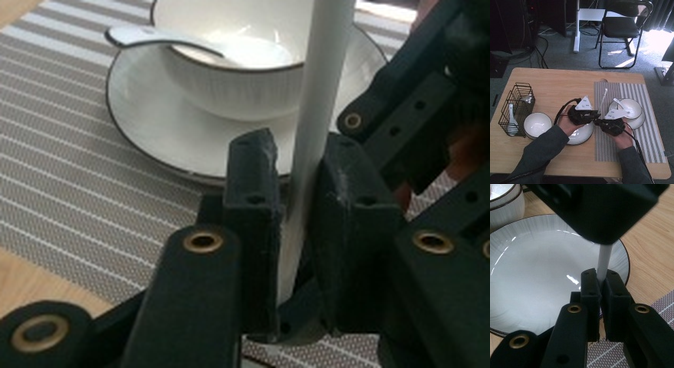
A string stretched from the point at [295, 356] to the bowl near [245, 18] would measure 206 mm.
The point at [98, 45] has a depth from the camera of 361 mm.
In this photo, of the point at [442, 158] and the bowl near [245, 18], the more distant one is the bowl near [245, 18].
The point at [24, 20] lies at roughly 385 mm from the camera.
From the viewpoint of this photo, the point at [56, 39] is 367 mm away.
